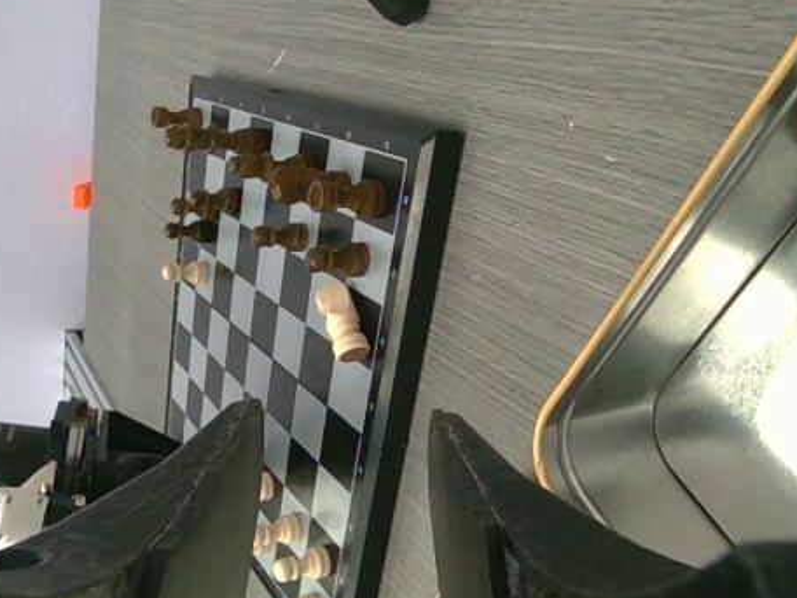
How far away from the fingertips is the board seen at (250, 343)?
Answer: 31.3 centimeters
